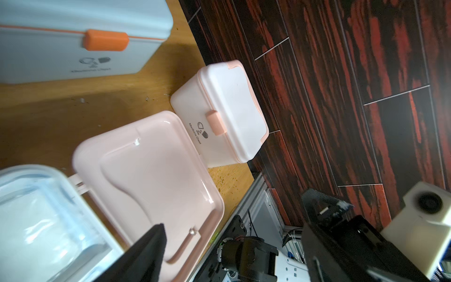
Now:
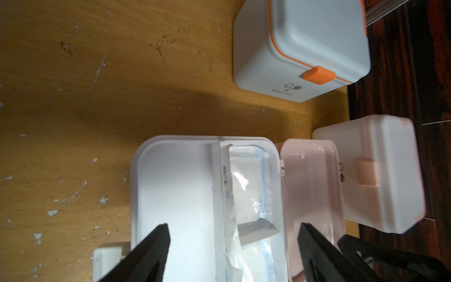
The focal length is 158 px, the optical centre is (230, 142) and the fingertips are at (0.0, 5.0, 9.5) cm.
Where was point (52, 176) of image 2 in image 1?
out of view
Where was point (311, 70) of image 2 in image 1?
[86, 37]
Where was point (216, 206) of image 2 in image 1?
out of view
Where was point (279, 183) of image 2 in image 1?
[84, 203]
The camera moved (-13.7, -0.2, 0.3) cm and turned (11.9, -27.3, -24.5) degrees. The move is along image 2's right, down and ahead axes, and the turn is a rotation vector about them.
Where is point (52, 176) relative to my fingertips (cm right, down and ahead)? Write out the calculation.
In image 1: out of view, so can't triangulate
Estimated depth: about 19.3 cm
Right of the camera: about -21.8 cm
Down from the camera: about 3.9 cm
Offset = (right, down, depth) - fingertips = (-21.8, 3.9, 19.3) - (0.0, 5.0, 9.5) = (-21.8, -1.1, 9.8) cm
Between the fingers? no
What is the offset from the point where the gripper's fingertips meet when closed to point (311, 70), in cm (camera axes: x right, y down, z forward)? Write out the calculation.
In image 1: (86, 37)
Lens distortion: small
Corrected for the turn = (86, 37) rotated by (-11.9, 27.3, 24.5) degrees = (226, 71)
Disparity in x = 226 - 311 = -85 px
Pixels from centre = 226 - 230 = -4 px
Depth = (focal length * move right - pixels from centre * move ahead) / disparity = (158 * (-13.7) - (-4) * 0.3) / (-85) = (-2164.6 - (-1.2)) / (-85) = -2163.4 / (-85) = 25.5 cm
Right of the camera: about 13.1 cm
Down from the camera: about -10.9 cm
Offset = (right, down, depth) - fingertips = (13.1, -10.9, 25.5) - (0.0, 5.0, 9.5) = (13.1, -15.9, 16.0) cm
Between the fingers? no
